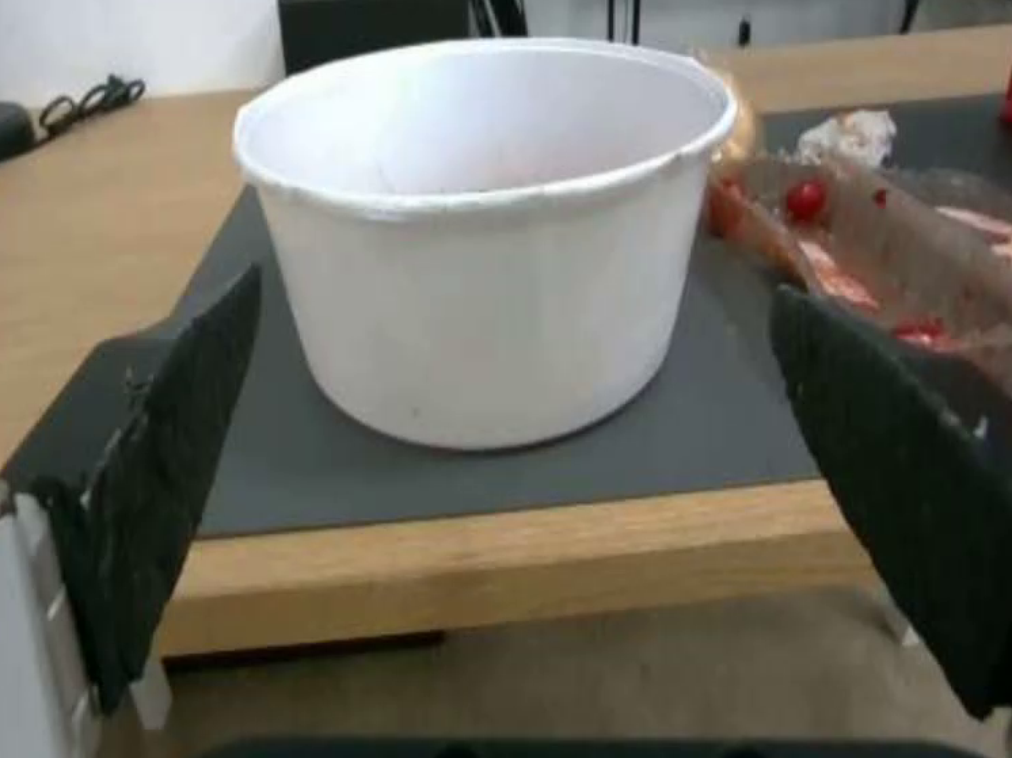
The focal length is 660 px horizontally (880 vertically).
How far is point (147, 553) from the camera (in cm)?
8.7
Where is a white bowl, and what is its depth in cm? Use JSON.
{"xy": [478, 304], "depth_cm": 24.1}
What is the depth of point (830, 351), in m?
0.106
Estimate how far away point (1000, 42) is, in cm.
77.2
